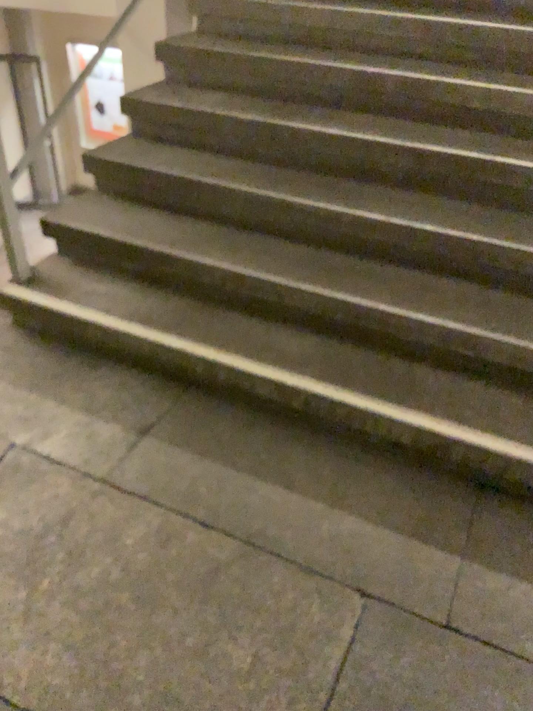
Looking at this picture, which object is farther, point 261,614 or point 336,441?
point 336,441

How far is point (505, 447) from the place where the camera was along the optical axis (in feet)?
5.35

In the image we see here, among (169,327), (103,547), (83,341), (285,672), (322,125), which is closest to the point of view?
(285,672)

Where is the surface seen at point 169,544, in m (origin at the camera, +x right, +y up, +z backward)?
(-0.24, -0.50, -1.52)

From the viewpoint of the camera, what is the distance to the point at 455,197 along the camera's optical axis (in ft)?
7.09

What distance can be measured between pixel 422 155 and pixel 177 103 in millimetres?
1067

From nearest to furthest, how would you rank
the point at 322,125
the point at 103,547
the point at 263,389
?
1. the point at 103,547
2. the point at 263,389
3. the point at 322,125

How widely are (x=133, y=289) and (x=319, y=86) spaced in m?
1.13

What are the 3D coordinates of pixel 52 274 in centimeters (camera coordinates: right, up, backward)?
(-81, 28, -228)

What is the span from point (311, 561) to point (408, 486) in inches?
15.2

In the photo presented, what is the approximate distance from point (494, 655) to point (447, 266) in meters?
1.18

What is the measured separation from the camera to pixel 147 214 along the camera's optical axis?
2.39 m

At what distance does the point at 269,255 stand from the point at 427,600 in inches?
48.1

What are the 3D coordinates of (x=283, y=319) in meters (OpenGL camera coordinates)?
(0.06, 0.10, -2.08)

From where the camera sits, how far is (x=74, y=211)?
2350mm

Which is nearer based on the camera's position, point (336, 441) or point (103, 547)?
point (103, 547)

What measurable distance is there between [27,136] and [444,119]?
1531mm

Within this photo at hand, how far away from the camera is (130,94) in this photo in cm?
261

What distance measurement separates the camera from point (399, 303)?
6.29 ft

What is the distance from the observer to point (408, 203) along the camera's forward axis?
7.04 feet

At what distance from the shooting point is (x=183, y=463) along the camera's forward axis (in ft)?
5.74

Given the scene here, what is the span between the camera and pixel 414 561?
4.93 ft

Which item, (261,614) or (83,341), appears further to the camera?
(83,341)
